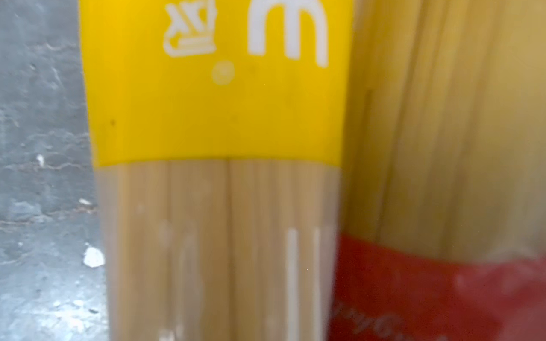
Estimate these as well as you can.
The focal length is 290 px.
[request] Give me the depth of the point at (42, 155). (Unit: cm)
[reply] Roughly 8.6 cm.
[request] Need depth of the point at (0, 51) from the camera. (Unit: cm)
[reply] Roughly 8.5 cm from the viewpoint.
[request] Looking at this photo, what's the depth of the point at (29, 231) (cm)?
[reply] Roughly 8.4 cm.
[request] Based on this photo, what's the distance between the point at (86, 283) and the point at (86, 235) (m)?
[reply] Around 0.016 m.
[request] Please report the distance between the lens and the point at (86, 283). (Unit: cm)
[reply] It's roughly 8.8 cm from the lens.
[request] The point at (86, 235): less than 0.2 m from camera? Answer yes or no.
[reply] yes
